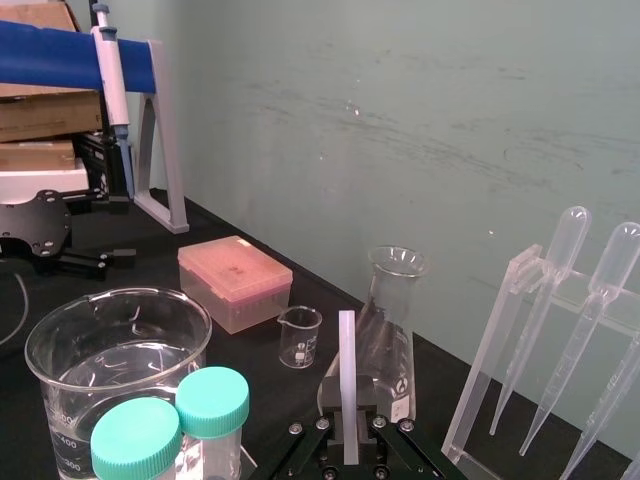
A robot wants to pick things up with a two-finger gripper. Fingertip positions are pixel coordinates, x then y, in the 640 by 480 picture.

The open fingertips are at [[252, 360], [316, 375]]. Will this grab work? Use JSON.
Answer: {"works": false, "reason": "misses"}

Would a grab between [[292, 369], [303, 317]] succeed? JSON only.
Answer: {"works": true}

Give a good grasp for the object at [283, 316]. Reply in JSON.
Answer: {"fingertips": [[266, 337], [328, 344]]}

